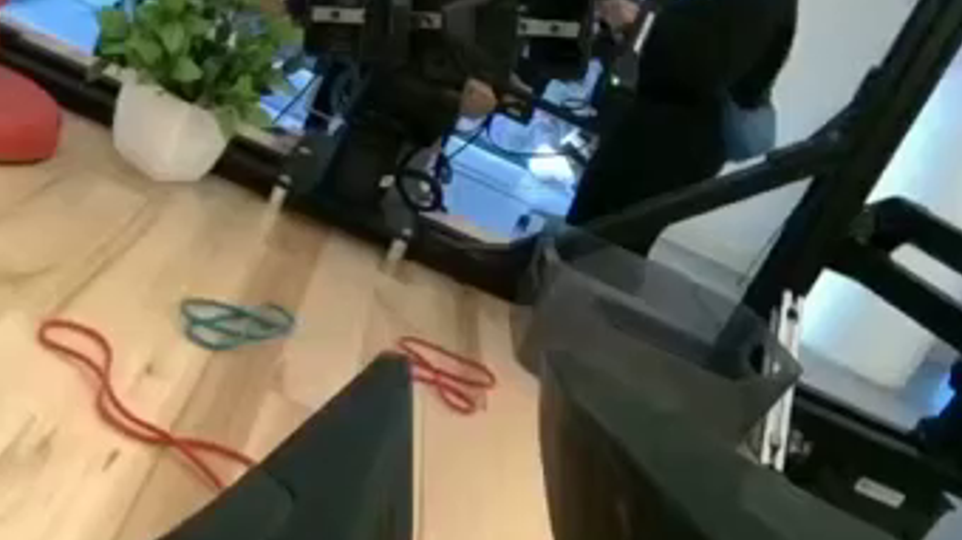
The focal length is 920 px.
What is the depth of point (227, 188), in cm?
74.3
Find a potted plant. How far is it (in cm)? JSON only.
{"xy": [199, 40], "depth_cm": 64.0}
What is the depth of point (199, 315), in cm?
52.7
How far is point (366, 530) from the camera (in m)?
0.065
